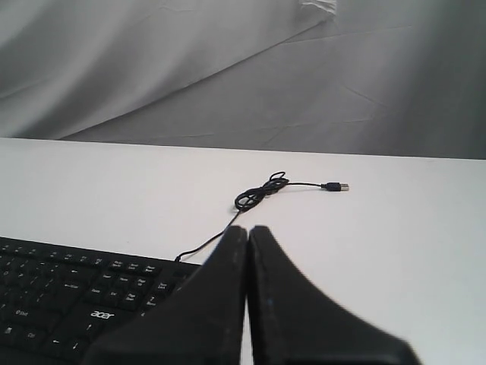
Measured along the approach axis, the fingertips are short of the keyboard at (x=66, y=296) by 200 millimetres.
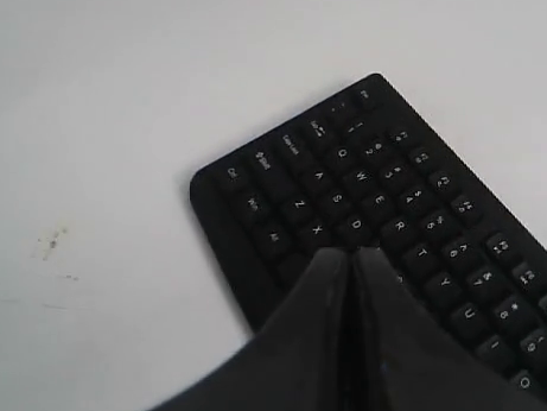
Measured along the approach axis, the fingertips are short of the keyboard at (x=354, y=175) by 207 millimetres.
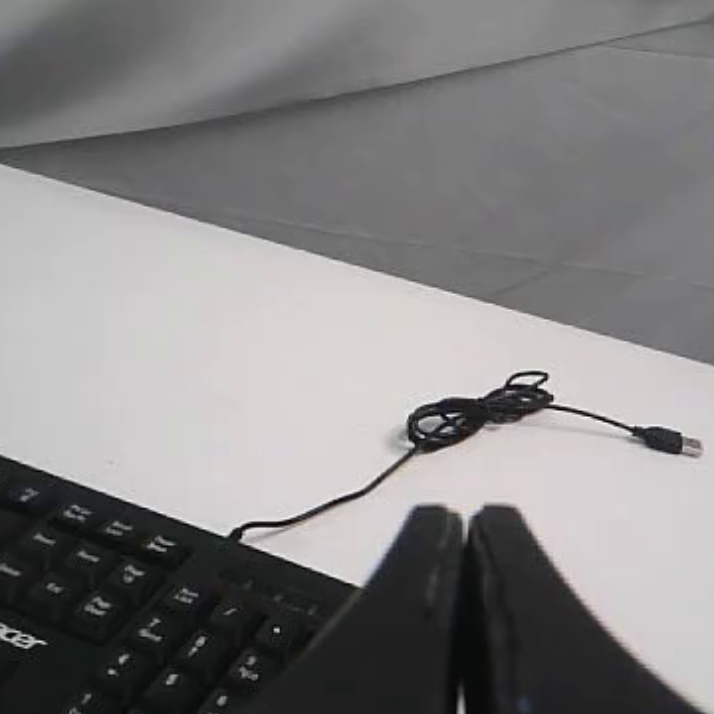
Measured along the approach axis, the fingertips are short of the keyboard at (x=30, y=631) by 188 millimetres.
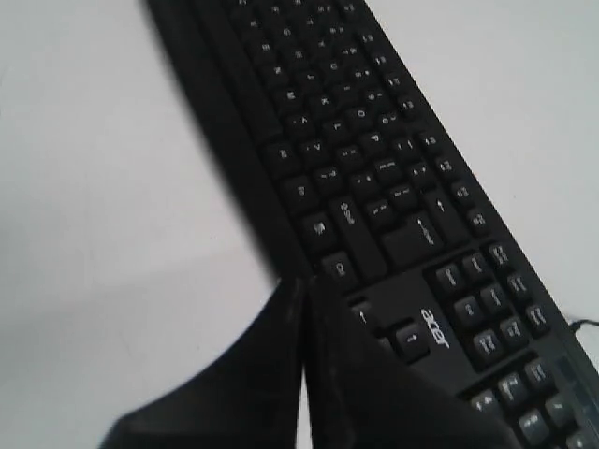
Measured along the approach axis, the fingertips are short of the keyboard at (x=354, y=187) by 147 millimetres.
